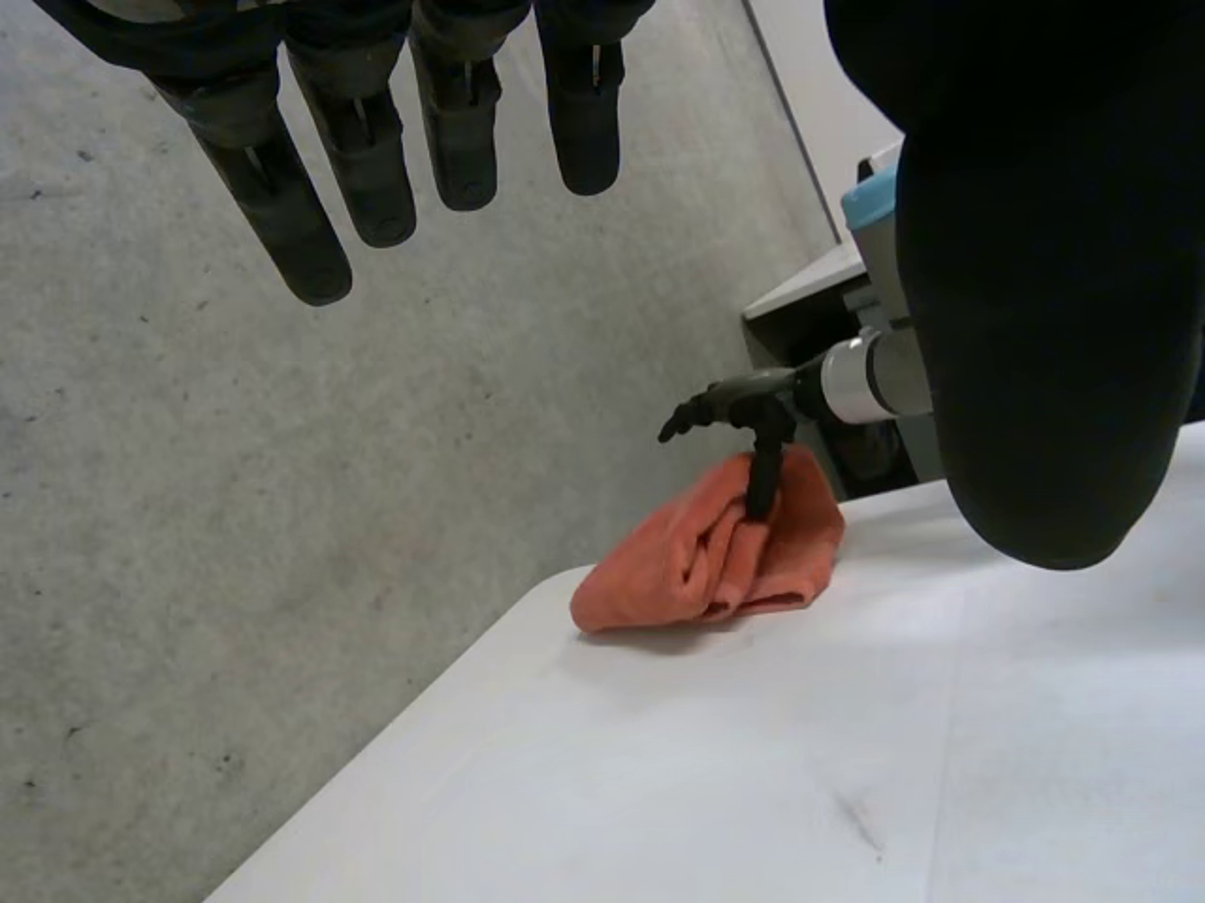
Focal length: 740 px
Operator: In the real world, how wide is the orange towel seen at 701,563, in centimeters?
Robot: About 11.4 centimeters
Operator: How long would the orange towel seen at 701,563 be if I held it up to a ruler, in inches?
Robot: About 8.4 inches
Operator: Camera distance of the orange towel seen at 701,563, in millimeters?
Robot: About 572 millimeters
